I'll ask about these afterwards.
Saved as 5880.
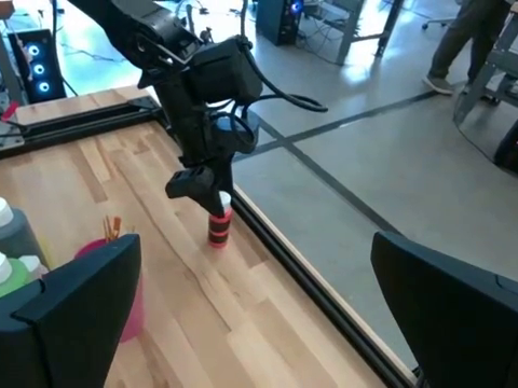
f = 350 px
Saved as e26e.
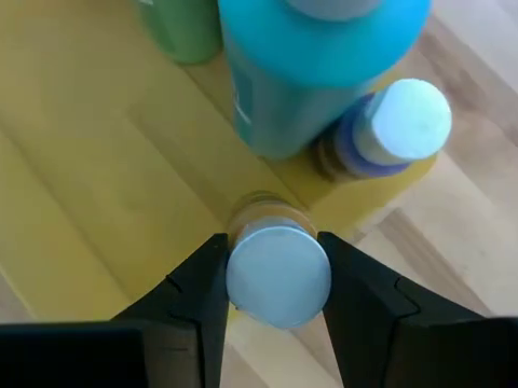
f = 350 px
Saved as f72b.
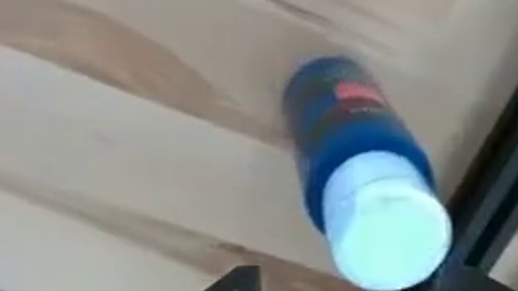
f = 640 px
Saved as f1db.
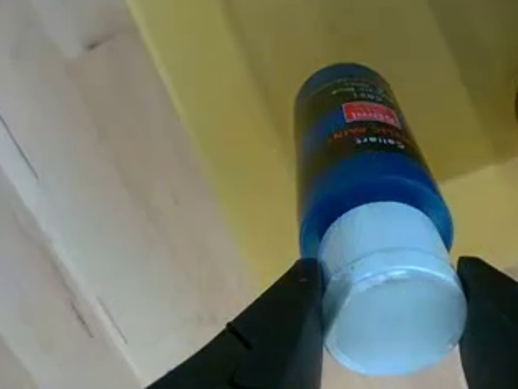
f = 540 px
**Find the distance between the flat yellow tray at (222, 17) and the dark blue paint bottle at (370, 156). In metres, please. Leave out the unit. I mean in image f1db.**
0.10

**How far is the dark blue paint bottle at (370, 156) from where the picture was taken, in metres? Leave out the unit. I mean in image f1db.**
0.12

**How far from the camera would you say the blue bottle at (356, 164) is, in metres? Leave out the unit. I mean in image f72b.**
0.15

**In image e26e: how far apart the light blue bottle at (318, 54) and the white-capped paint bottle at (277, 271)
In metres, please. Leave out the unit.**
0.05

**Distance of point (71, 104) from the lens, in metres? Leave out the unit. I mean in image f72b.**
0.23

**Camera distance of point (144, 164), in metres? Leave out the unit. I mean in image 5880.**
0.69

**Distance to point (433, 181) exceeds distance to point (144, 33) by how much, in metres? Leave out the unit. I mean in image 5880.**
1.85

